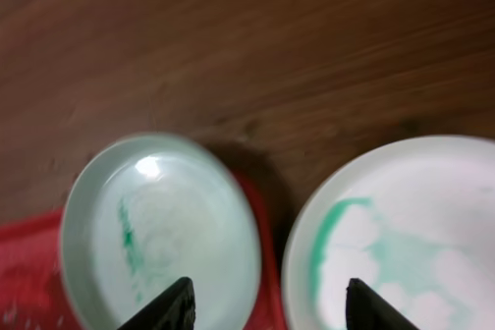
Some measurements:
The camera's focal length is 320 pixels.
Question: The distance from the gripper fingertips to the red tray seen at (16, 318) is what?
Answer: The red tray seen at (16, 318) is 36.3 centimetres away.

